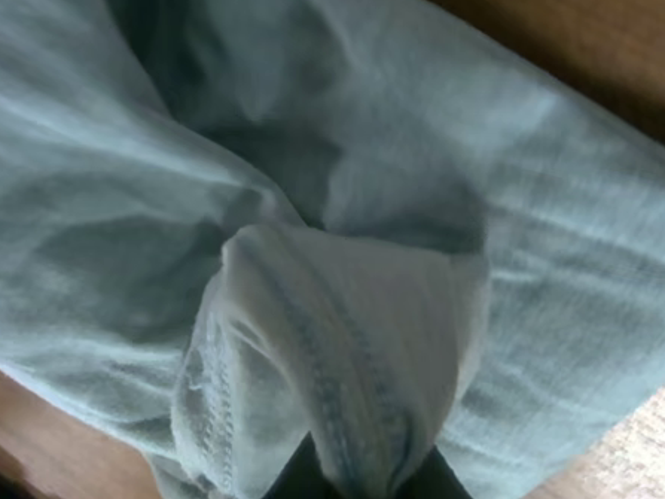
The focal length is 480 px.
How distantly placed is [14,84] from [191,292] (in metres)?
0.061

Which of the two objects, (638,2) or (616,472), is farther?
(616,472)

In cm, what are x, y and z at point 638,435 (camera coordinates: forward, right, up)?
(13.3, 8.8, -5.4)

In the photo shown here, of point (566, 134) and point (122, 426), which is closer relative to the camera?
point (566, 134)

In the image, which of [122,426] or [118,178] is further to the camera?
[122,426]

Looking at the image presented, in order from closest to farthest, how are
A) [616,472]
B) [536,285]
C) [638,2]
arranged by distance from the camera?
[638,2] → [536,285] → [616,472]

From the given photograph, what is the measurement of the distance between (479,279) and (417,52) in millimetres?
56

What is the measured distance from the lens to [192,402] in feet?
0.401

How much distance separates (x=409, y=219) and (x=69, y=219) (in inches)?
3.33

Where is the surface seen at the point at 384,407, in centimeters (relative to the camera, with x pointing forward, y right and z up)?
(7.7, 0.8, -2.5)

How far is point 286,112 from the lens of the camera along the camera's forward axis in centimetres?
13.0

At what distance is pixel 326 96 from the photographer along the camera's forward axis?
0.125 metres

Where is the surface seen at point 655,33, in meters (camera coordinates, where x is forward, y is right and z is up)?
(0.096, 0.068, 0.046)

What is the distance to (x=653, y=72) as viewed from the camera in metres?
0.099

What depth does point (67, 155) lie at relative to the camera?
0.379 feet

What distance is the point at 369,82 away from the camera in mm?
120

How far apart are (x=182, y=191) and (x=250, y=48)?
41 millimetres

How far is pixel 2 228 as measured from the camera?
0.117 metres

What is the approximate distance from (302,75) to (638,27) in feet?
0.256

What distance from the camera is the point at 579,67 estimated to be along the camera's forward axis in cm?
10.4

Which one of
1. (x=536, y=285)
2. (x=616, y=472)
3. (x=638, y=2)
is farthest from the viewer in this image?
(x=616, y=472)

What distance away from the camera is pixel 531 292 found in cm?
11.7
